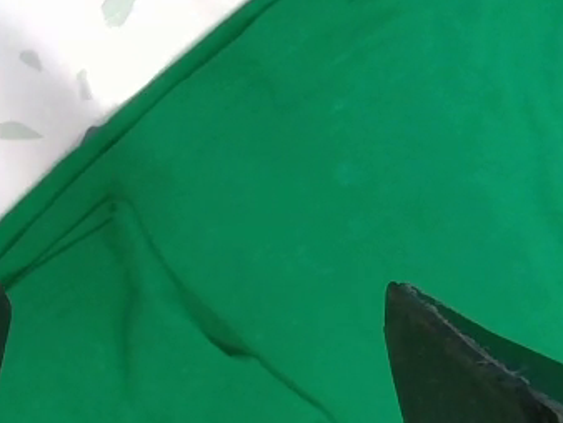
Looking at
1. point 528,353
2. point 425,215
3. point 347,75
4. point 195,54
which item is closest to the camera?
point 528,353

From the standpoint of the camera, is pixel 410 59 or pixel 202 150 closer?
pixel 202 150

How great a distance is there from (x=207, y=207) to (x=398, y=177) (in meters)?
0.086

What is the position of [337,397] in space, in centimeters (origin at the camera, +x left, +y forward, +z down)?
(-2.4, 29.6, 8.3)

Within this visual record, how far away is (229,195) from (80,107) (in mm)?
66

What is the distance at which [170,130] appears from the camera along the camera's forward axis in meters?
0.237

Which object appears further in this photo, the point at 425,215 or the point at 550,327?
the point at 550,327

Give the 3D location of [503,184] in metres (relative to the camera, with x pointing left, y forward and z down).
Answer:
(-0.102, 0.307, -0.013)

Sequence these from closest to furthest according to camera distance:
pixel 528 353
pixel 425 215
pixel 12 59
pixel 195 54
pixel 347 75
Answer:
pixel 528 353 → pixel 12 59 → pixel 195 54 → pixel 347 75 → pixel 425 215

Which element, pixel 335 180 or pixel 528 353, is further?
pixel 335 180

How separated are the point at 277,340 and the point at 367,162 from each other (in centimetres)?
8.4

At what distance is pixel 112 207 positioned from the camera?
234mm

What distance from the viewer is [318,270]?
27.7 cm

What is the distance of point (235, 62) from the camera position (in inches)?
9.49

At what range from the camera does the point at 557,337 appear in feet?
1.131

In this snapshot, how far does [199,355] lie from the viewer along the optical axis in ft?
0.859

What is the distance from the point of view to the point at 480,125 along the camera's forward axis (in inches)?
11.57

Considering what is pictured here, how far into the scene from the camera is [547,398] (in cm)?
8.5

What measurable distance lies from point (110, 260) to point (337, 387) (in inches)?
4.74

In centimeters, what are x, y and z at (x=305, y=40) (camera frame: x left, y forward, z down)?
(-0.9, 25.0, -6.6)

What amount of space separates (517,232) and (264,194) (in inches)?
5.24

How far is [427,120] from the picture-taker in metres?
0.282

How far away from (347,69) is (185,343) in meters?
0.127
